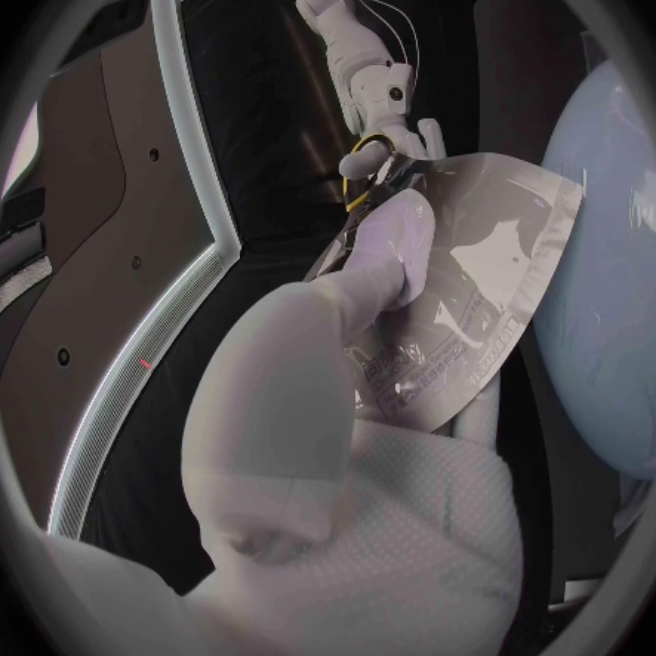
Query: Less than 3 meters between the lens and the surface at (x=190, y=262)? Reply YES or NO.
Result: YES.
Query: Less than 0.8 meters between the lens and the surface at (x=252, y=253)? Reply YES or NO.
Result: NO.
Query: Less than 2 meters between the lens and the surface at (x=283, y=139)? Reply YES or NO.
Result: YES.
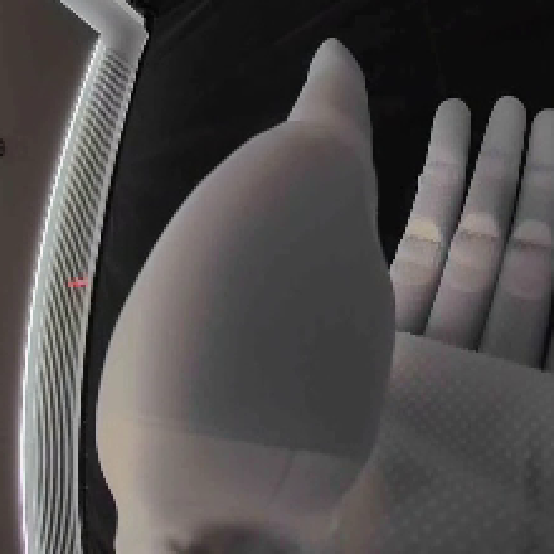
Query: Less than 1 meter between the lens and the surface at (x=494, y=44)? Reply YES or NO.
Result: YES.
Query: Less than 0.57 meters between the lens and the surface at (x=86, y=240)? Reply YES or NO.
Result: NO.
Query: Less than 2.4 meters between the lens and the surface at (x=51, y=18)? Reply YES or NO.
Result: YES.
